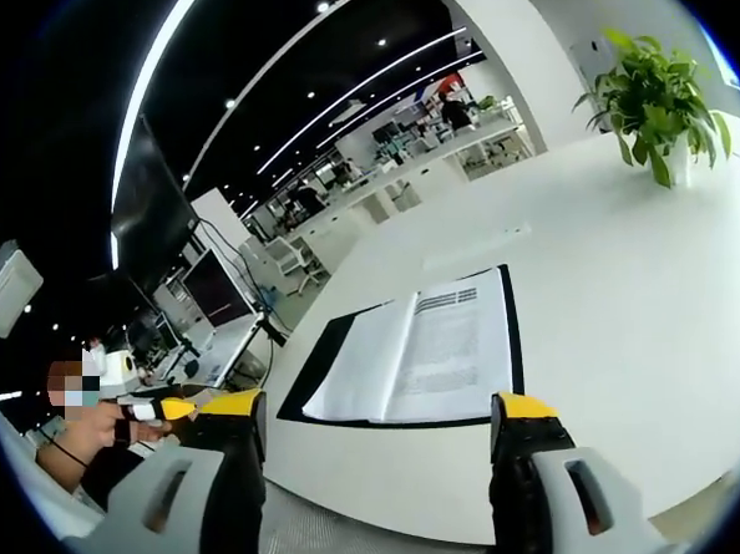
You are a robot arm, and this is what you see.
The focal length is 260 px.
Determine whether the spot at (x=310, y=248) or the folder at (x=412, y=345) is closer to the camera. the folder at (x=412, y=345)
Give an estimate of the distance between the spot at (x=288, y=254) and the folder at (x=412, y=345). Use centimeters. 321.0 centimeters
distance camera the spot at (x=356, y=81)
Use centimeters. 400.5 centimeters
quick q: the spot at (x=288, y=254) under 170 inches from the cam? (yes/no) yes
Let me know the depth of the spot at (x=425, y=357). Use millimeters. 395 millimeters
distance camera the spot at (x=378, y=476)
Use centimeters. 26.8 centimeters
